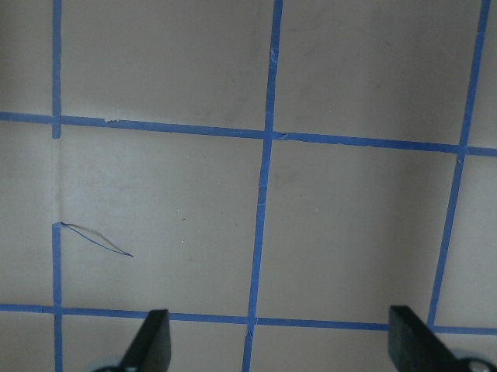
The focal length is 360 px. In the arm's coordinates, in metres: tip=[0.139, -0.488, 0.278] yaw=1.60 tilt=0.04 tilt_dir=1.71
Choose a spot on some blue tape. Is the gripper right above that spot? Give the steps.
Blue tape: at (449, 215)
Spot straight below the gripper: (252, 208)
Offset right in the picture ≈ 0.248 m
Offset up in the picture ≈ -0.015 m
Picture right, in the arm's axes = (cos(yaw), sin(yaw)) = (cos(1.60), sin(1.60)) = (-0.029, 1.000)
Picture up, in the arm's axes = (-sin(yaw), cos(yaw)) = (-1.000, -0.029)
Move = offset right × picture right + offset up × picture up = 0.248 × (-0.029, 1.000) + (-0.015) × (-1.000, -0.029) = (0.008, 0.248) m
New position = tip + move = (0.139, -0.488) + (0.008, 0.248) = (0.147, -0.240) m
Distance to move = √(0.008² + 0.248²) = 0.248 m
Lined up (within 0.02 m)? 0.248 ≥ 0.02, so no
